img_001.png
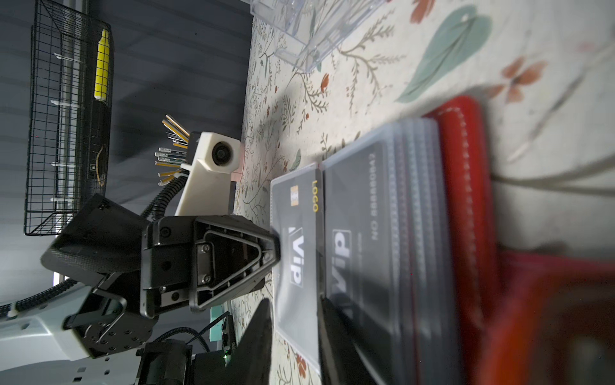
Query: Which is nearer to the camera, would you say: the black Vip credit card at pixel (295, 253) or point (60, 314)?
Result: The black Vip credit card at pixel (295, 253).
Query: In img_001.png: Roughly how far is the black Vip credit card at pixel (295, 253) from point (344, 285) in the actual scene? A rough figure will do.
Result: About 0.04 m.
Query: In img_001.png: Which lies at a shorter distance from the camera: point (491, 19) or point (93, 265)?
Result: Point (491, 19).
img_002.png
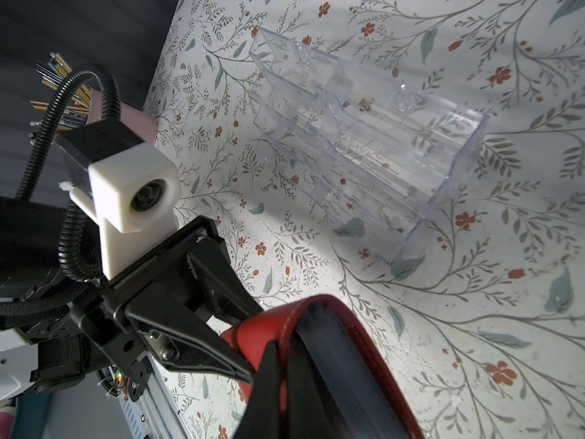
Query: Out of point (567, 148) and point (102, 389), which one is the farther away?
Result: Point (102, 389).
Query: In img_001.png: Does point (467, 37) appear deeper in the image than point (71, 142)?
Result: No.
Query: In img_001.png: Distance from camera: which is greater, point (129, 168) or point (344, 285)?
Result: Point (129, 168).
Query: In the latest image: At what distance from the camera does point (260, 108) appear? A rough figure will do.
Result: About 0.35 m.
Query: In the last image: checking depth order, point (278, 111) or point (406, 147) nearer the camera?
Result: Point (406, 147).
